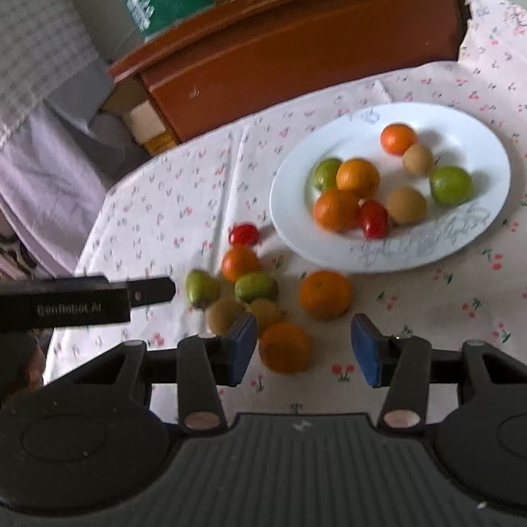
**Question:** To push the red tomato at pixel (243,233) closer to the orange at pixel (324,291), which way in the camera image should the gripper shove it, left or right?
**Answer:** right

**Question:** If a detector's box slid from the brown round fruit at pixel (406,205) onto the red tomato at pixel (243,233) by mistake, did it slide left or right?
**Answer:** left

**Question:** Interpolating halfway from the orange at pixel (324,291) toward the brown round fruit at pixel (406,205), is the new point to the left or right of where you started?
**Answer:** right

